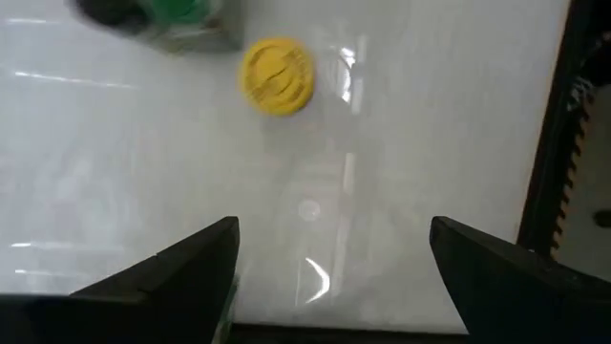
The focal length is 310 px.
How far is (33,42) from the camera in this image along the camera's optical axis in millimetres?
284

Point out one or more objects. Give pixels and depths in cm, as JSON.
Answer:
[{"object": "yellow-lidded jar", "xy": [278, 75], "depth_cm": 18.4}]

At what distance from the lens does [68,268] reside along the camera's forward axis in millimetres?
334

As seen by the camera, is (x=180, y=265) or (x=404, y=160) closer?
(x=180, y=265)

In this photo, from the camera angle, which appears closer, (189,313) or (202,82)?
(189,313)

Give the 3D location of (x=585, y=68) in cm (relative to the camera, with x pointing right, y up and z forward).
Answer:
(26.3, 10.1, 29.0)

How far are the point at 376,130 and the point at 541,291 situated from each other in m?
0.25

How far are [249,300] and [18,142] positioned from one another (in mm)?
284

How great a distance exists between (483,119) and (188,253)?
31.0 centimetres

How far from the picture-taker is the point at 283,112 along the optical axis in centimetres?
19.3

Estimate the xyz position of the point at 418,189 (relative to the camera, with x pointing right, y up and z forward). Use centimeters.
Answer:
(11.3, -1.5, 31.6)

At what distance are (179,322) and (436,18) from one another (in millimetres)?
312

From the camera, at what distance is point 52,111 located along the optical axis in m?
0.30

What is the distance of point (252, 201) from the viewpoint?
12.50 inches

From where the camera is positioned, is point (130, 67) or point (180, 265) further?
point (130, 67)

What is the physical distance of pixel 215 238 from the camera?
0.09m

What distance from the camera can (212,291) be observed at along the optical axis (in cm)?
8.4

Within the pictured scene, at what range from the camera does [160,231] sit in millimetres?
325
